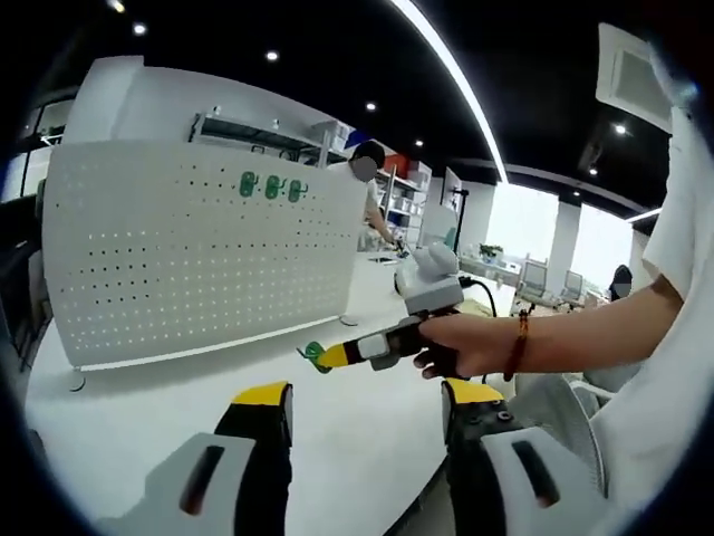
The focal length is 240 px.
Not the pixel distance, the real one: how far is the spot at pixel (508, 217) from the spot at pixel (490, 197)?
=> About 628 mm apart.
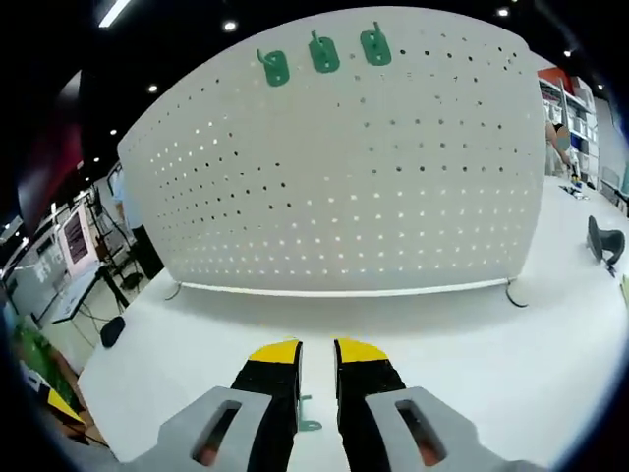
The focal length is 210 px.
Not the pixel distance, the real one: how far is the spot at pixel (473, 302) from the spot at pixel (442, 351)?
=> About 96 mm apart.
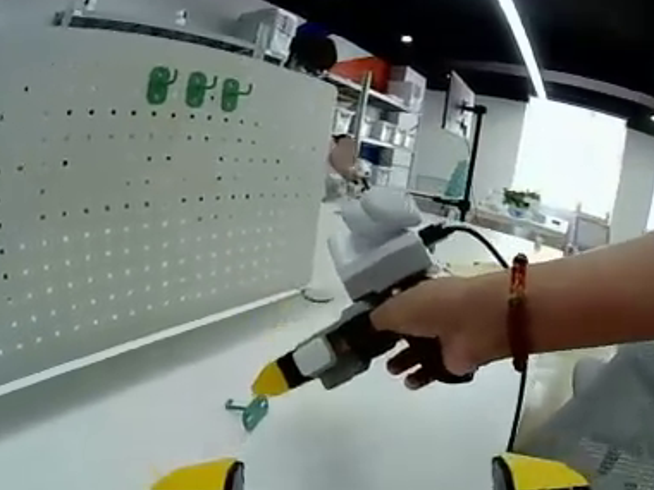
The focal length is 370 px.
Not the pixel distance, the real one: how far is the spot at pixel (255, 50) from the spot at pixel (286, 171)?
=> About 2439 mm apart.
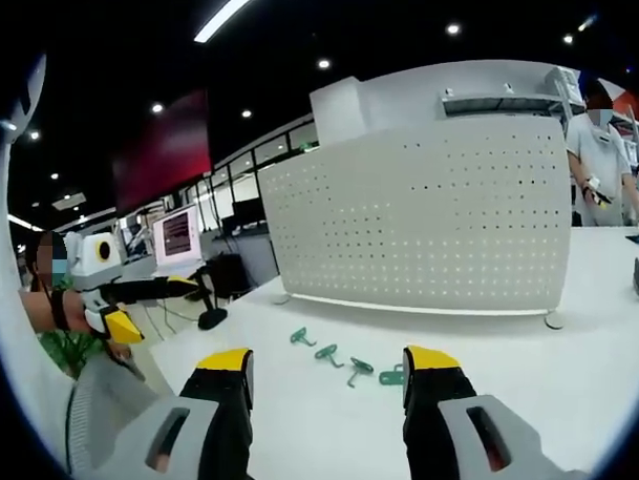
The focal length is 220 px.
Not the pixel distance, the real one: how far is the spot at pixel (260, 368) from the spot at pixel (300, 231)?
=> About 330 mm apart.
